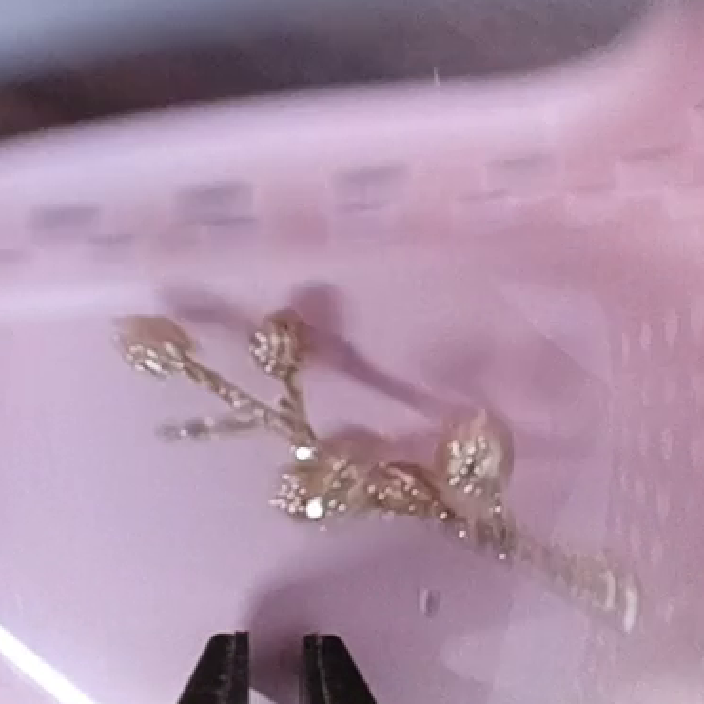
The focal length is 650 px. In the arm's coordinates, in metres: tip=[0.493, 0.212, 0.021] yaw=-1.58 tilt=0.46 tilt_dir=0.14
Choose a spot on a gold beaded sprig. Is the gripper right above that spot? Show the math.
Gold beaded sprig: pixel (330, 482)
Where the gripper would land: (277, 660)
Gap right in the image ≈ 0.009 m
Gap up in the image ≈ 0.030 m
Image right, in the arm's axes = (cos(yaw), sin(yaw)) = (cos(-1.58), sin(-1.58)) = (-0.009, -1.000)
Image up, in the arm's axes = (-sin(yaw), cos(yaw)) = (1.000, -0.009)
Move = gap right * image right + gap up * image up = 0.009 * (-0.009, -1.000) + 0.030 * (1.000, -0.009) = (0.030, -0.009) m
Target = tip + move = (0.493, 0.212) + (0.030, -0.009) = (0.523, 0.203) m
Length of the move = sqrt(0.030^2 + (-0.009)^2) = 0.031 m
Lined up (within 0.02 m)? 0.031 >= 0.02, so no
